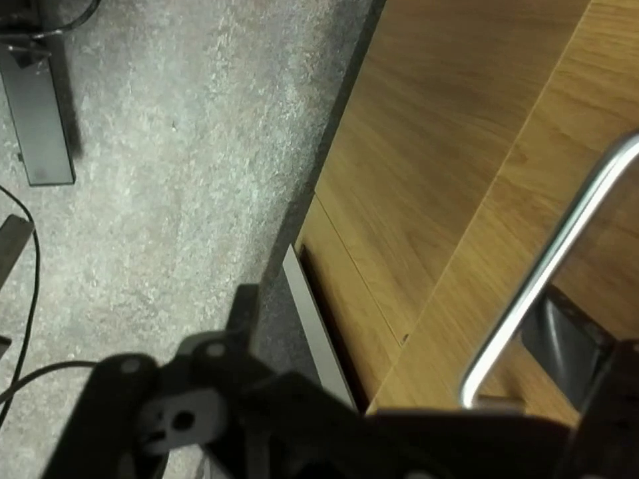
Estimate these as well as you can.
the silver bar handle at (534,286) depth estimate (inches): 6
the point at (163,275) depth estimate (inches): 38
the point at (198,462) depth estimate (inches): 48
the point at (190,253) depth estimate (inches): 38
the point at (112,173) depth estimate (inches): 34
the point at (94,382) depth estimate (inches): 4
